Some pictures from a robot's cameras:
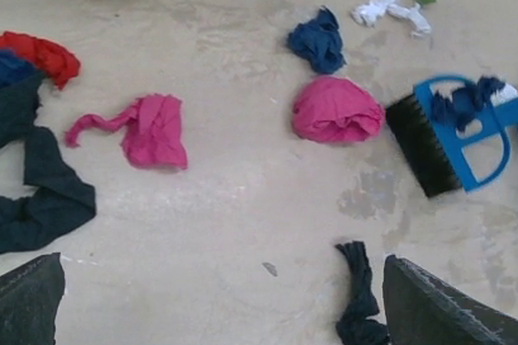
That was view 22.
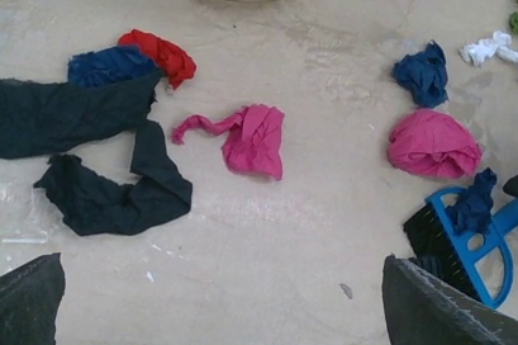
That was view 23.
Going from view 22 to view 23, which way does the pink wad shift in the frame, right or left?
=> right
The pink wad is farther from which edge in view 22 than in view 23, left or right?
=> right
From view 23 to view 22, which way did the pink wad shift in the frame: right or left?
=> left
